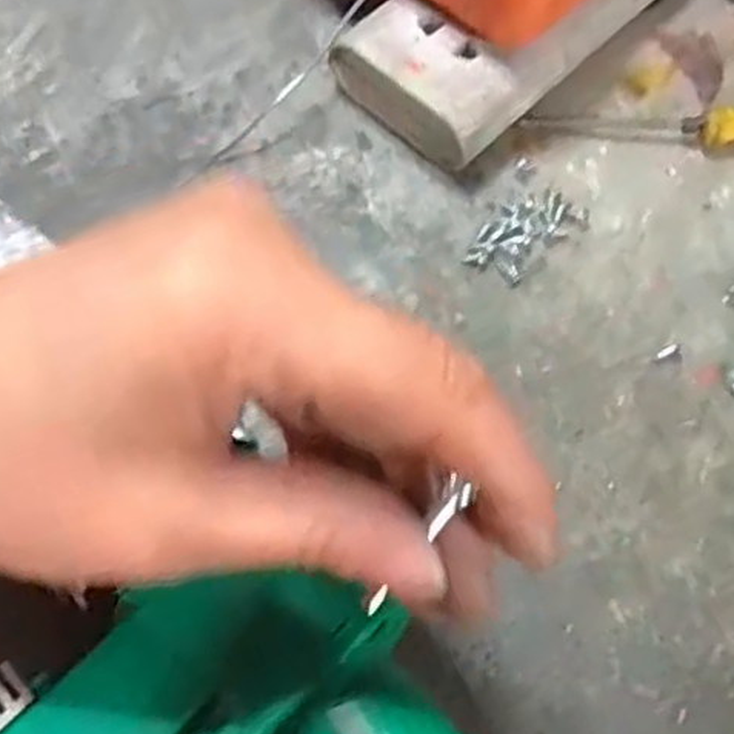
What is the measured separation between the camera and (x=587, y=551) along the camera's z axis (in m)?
0.276

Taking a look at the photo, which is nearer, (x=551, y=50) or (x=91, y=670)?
(x=91, y=670)

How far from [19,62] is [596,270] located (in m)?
0.223

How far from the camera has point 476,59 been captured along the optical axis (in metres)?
0.315

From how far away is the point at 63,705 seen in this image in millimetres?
211

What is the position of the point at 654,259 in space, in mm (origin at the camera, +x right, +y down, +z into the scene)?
(97, -36, 316)

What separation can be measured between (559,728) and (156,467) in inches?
6.20

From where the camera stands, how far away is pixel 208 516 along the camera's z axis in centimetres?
16.1

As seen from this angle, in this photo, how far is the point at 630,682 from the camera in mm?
261

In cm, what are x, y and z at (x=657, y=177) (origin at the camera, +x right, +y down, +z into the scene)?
(10.2, -6.6, 32.8)

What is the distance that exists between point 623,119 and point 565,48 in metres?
0.033

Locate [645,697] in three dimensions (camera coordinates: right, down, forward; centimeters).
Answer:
(7.7, 9.2, 25.9)

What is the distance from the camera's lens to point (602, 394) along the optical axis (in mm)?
297

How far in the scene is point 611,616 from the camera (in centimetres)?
26.8

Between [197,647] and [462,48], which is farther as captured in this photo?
[462,48]

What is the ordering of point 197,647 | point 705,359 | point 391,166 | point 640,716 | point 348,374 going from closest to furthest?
point 348,374 → point 197,647 → point 640,716 → point 705,359 → point 391,166

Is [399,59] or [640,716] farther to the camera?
[399,59]

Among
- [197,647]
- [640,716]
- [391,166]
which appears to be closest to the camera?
[197,647]

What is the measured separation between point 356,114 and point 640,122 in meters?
0.101

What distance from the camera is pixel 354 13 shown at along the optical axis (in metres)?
0.334

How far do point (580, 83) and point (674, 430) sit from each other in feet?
0.436

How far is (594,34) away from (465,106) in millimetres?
66

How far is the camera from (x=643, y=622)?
0.267m
